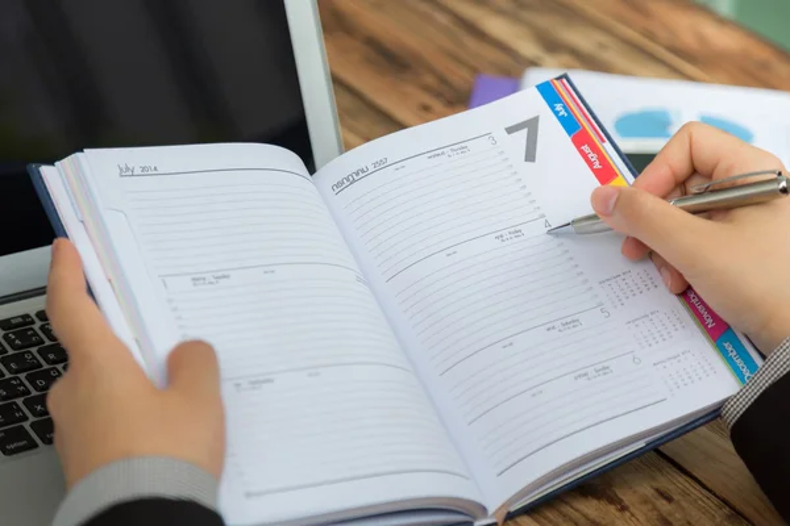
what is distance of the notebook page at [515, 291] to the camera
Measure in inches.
21.2
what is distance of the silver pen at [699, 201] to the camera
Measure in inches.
21.7
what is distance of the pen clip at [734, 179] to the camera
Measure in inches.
21.9
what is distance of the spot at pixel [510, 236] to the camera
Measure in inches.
21.8
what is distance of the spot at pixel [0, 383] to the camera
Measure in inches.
20.3
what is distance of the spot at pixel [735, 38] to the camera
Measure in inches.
28.6
